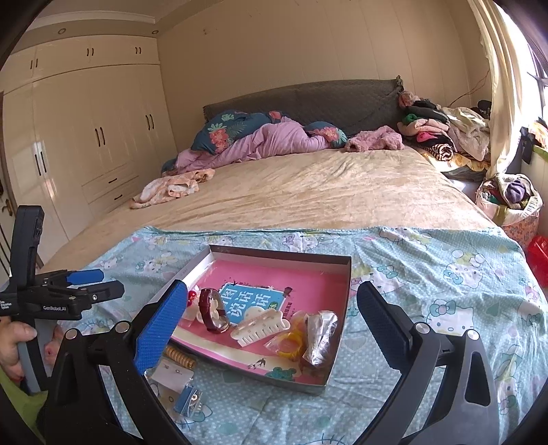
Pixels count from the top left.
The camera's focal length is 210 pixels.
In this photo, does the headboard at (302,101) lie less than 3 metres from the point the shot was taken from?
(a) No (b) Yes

b

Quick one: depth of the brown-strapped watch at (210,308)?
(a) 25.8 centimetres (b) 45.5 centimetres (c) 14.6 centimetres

a

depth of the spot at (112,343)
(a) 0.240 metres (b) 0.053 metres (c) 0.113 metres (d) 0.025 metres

b

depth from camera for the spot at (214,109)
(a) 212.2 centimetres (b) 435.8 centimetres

a

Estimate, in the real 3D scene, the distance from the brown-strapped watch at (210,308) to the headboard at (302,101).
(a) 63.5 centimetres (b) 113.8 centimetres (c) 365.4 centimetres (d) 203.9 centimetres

d

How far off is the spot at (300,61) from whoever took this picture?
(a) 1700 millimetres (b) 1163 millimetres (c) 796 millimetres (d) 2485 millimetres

a

